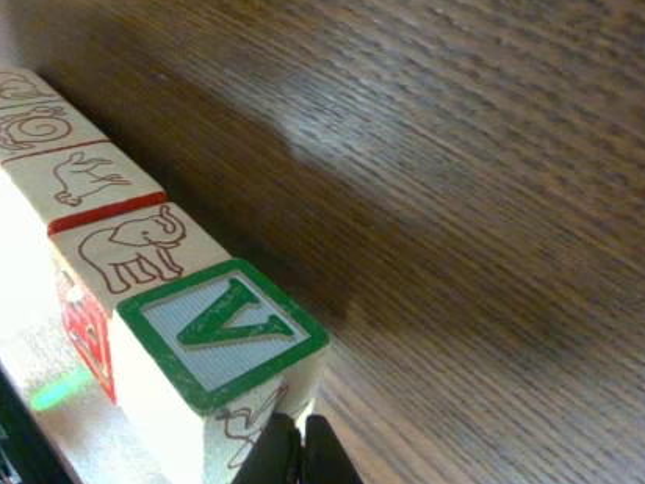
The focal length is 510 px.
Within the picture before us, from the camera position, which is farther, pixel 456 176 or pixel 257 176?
pixel 257 176

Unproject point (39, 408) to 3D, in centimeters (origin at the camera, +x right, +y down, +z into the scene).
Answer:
(-21.6, 12.7, 37.2)

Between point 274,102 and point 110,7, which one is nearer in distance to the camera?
point 274,102

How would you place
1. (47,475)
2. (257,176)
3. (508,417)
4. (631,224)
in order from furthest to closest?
(47,475) > (257,176) > (508,417) > (631,224)

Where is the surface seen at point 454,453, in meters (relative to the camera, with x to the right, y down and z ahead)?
(0.026, 0.041, 0.100)

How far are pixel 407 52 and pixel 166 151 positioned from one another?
0.077 metres

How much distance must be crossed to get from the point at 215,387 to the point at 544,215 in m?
0.057

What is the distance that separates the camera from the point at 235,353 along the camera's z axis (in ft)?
0.292

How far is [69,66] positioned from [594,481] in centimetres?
16.7

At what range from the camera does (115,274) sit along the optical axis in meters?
0.101

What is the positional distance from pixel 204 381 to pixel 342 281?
3.5 centimetres

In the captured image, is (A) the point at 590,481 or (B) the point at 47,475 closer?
(A) the point at 590,481

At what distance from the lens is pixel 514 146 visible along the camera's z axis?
0.072m

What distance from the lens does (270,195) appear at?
11.0cm

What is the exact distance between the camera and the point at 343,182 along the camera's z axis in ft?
0.313

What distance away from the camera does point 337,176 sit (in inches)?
3.77

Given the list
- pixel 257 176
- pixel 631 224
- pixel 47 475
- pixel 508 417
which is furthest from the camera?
pixel 47 475

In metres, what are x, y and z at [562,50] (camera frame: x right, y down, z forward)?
(0.030, -0.024, 0.064)

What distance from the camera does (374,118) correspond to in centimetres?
8.6

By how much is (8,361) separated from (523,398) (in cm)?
43.0

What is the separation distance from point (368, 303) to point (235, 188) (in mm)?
41

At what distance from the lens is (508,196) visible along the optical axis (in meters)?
0.075

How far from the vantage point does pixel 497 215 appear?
7.8 centimetres
